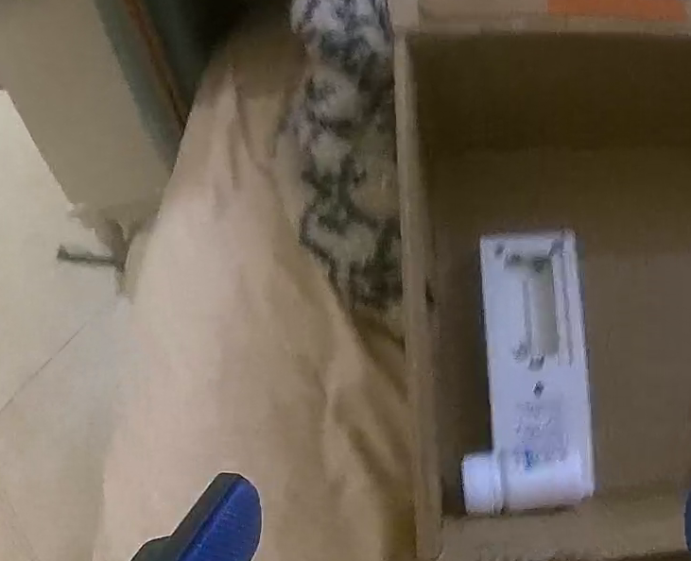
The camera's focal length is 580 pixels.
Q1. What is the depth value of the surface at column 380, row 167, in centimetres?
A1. 32.1cm

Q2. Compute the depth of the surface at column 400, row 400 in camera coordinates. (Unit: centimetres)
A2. 29.3cm

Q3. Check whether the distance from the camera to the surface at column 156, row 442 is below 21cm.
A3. no

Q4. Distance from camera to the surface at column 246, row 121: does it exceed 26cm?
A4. yes

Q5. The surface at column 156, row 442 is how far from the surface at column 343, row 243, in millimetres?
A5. 155mm

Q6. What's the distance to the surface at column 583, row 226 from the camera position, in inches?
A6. 11.1in

